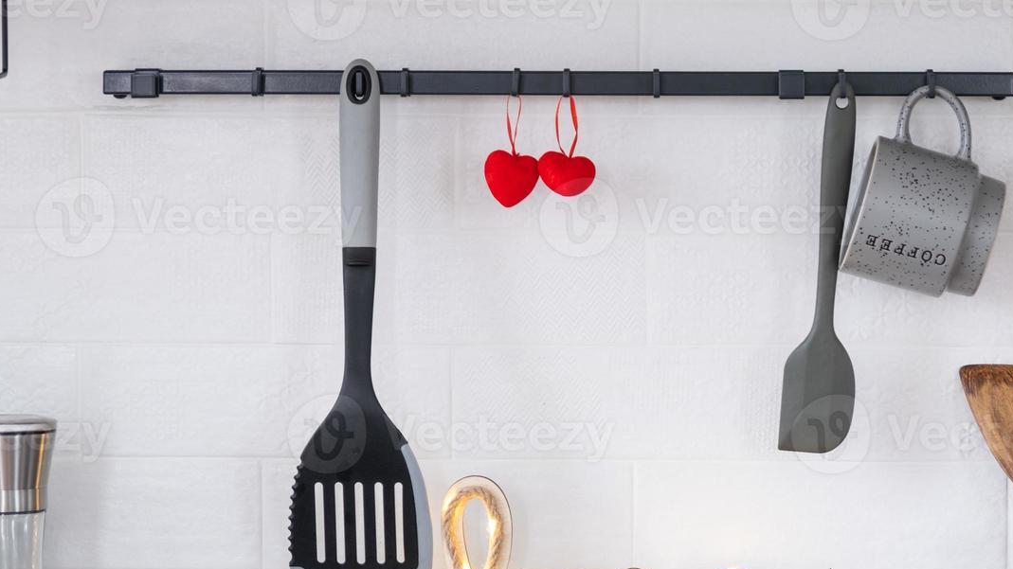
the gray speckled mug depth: 116.8 centimeters.
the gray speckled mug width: 8.8 centimeters.
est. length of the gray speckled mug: 12.4 centimeters.
